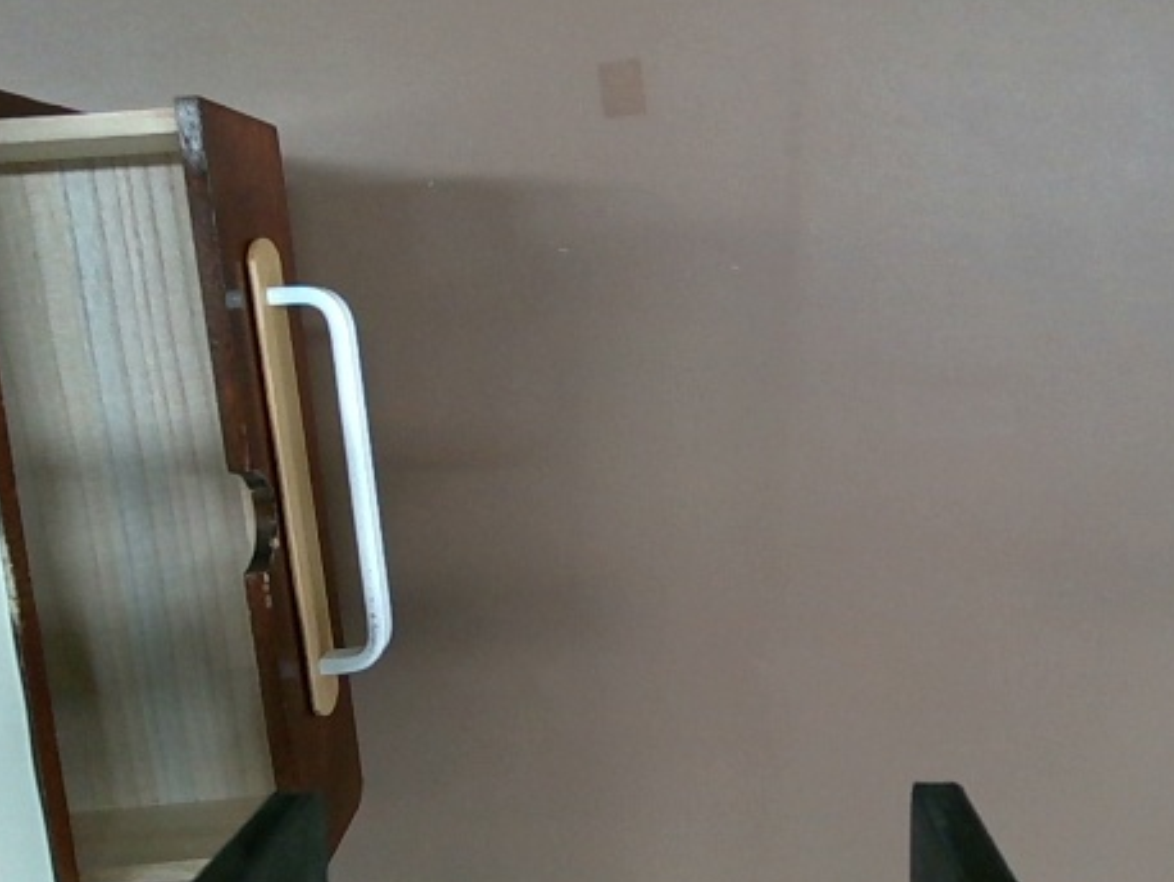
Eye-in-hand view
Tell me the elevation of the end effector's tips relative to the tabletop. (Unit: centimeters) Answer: 41.3
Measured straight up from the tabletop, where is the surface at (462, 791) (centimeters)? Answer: 0.0
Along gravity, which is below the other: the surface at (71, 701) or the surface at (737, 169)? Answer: surface at (737, 169)
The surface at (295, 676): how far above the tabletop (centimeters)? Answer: 16.6
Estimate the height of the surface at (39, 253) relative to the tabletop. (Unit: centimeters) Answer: 16.0
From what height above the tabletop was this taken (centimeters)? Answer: 56.4
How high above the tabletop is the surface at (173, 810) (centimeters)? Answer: 15.3
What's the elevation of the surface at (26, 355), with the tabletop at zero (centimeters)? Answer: 16.5
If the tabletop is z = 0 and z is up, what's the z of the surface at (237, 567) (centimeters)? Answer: 15.3
